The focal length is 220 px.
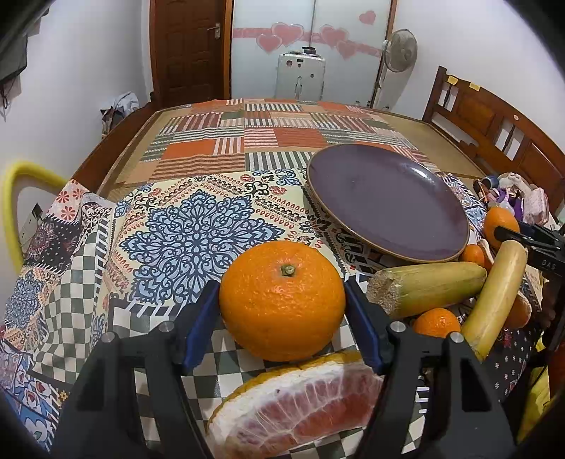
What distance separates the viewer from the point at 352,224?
17.0 centimetres

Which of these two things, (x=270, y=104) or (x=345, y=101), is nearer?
(x=270, y=104)

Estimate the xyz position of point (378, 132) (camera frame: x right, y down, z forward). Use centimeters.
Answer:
(45.4, -45.3, 88.9)

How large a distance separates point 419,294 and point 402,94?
216.6 centimetres

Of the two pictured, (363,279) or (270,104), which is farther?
(270,104)

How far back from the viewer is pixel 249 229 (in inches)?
7.38

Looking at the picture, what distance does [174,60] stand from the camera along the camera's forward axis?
165.3cm

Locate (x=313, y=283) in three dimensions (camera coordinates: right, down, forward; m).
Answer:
(0.013, 0.025, 0.094)

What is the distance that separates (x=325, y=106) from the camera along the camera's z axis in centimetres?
106.7

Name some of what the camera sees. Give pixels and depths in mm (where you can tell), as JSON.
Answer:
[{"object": "pomelo wedge", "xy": [300, 405], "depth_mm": 79}, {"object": "checked cloth", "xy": [71, 311]}]

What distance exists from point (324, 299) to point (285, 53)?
1767mm

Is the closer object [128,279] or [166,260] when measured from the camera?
[128,279]

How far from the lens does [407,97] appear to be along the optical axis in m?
1.459

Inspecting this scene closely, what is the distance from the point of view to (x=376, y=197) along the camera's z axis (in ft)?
0.708

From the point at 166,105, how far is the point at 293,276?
9.329ft

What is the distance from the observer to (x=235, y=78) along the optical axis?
5.187 ft

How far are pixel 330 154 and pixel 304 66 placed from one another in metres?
1.530

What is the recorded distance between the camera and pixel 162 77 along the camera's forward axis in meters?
1.768
